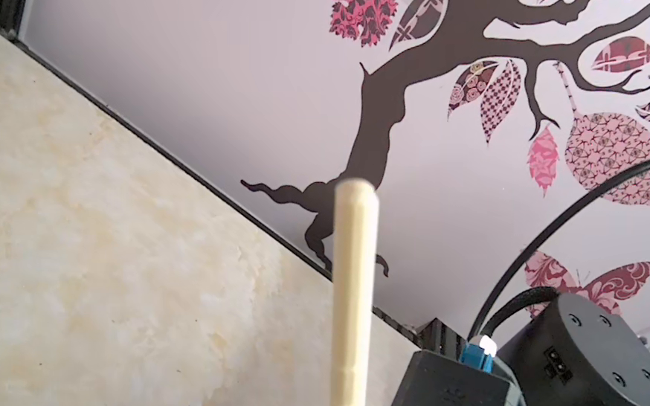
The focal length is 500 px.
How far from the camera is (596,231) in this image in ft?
2.171

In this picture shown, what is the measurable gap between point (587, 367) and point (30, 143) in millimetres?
568

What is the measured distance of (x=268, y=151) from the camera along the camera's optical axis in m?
0.733

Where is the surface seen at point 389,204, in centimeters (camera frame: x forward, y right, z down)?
(71.7, 9.2, 0.6)

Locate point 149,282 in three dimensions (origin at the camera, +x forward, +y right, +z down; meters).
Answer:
(0.498, -0.177, 0.077)

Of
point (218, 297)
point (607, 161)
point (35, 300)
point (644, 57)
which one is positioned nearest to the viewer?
point (35, 300)

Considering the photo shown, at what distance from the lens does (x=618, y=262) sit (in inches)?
26.36

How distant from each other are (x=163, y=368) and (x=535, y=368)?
1.118 ft

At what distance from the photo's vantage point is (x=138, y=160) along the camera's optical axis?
63.6 cm

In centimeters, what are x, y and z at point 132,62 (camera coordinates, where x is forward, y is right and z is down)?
(73.1, -26.8, -17.8)

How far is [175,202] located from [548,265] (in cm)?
50.8

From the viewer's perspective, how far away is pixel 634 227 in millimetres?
649

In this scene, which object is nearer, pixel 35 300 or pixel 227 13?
pixel 35 300

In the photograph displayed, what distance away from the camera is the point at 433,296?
75.5 centimetres

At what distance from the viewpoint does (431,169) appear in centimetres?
68.6

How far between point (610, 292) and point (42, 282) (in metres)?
0.696

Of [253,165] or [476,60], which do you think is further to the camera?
[253,165]

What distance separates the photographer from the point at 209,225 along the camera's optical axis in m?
0.625

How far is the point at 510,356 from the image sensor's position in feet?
0.693

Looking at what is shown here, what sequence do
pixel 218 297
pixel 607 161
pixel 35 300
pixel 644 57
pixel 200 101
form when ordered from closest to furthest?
pixel 35 300
pixel 218 297
pixel 644 57
pixel 607 161
pixel 200 101

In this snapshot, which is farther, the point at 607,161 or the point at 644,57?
the point at 607,161

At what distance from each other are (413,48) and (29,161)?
449mm

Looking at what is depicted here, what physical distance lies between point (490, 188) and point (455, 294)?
6.45 inches
